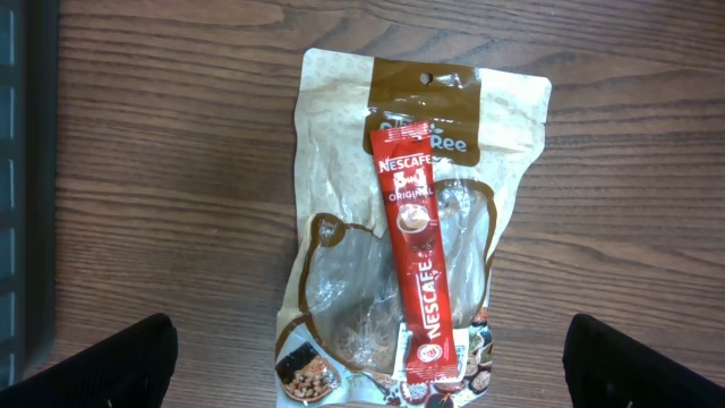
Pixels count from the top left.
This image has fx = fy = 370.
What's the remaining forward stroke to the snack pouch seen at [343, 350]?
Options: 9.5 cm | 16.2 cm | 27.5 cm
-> 9.5 cm
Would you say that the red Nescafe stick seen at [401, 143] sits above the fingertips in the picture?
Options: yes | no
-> yes
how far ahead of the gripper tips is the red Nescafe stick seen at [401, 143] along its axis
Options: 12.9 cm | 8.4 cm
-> 12.9 cm
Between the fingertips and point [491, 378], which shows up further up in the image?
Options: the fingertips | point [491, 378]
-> the fingertips
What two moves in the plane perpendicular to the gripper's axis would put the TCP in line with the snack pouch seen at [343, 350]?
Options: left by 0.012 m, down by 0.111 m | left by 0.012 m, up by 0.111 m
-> left by 0.012 m, down by 0.111 m
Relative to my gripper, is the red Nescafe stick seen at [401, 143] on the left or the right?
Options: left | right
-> right
